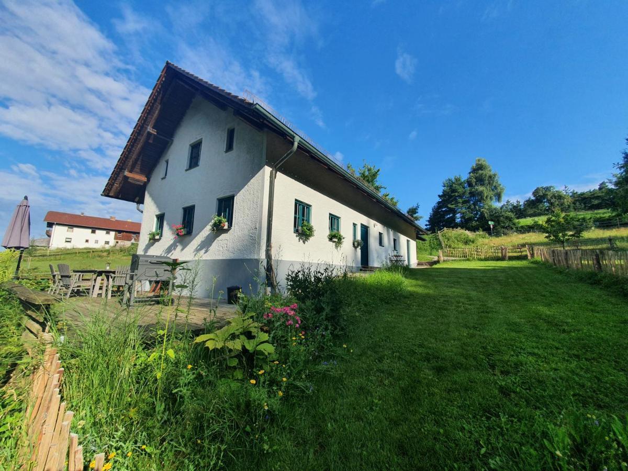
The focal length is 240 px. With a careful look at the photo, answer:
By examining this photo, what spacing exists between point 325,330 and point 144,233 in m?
10.7

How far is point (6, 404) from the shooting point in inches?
73.5

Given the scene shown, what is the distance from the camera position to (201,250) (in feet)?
26.6

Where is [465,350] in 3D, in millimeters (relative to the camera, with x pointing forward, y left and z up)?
(3035, -1910, -1448)

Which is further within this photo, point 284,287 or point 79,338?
point 284,287

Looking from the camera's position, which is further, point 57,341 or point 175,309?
point 175,309

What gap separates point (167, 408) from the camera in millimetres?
1981

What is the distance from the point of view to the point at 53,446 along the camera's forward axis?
1.29 metres

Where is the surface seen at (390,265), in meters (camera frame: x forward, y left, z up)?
(12.22, -3.86, -1.50)

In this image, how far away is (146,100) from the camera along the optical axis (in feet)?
30.2

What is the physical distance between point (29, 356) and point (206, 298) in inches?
227

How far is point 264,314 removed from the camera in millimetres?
2943

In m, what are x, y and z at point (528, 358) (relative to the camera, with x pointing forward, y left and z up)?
(2.67, -2.38, -1.37)

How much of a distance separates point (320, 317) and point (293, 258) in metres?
4.33

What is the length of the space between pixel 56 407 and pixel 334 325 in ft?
9.75

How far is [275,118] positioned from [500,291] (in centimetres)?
763

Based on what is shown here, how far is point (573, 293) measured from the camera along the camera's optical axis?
18.3ft

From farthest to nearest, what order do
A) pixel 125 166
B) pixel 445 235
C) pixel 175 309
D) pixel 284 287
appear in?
pixel 445 235 → pixel 125 166 → pixel 284 287 → pixel 175 309

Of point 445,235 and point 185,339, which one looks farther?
point 445,235

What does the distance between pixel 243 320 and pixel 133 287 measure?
326 centimetres

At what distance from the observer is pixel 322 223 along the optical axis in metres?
9.27

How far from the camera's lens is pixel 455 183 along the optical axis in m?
40.2

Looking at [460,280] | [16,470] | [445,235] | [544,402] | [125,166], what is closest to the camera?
[16,470]
